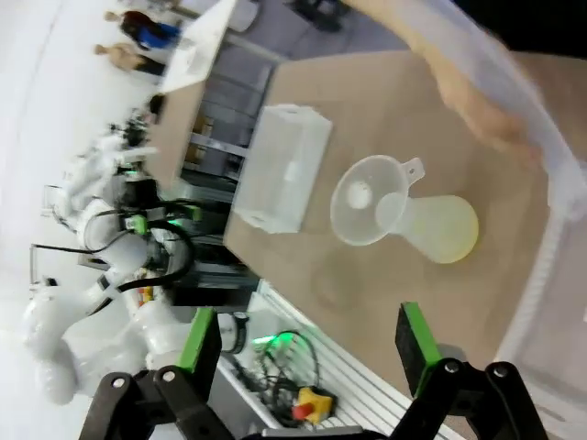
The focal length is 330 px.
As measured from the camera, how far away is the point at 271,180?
2.904ft

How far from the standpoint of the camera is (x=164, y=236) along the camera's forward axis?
1.807 m

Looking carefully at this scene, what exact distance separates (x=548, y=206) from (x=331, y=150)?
1.532ft

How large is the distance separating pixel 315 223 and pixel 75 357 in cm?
68.5

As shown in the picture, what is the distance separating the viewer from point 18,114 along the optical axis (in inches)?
122.43

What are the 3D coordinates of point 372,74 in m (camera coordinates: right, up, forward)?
(0.167, 0.319, 0.650)

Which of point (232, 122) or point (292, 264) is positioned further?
point (232, 122)

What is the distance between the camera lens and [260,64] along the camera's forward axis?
301.3 centimetres

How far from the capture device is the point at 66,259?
3.838m

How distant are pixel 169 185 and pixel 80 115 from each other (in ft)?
10.678

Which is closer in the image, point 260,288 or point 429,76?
point 429,76

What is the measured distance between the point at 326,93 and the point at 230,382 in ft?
3.073

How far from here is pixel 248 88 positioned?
300.7 cm

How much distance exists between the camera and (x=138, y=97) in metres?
4.101

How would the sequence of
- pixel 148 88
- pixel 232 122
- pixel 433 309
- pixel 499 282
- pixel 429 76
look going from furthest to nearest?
pixel 148 88 → pixel 232 122 → pixel 429 76 → pixel 433 309 → pixel 499 282

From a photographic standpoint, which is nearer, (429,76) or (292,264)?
(429,76)

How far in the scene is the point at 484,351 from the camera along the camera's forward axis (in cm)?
40.1

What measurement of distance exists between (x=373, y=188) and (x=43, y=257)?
483.5cm

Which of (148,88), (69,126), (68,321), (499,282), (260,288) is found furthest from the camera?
(148,88)

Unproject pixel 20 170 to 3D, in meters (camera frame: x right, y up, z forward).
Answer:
(-3.680, 0.709, 3.332)

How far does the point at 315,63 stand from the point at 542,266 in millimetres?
724

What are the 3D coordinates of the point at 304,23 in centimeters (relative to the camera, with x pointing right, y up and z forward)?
(8.2, 177.7, 258.0)

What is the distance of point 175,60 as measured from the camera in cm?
224.5
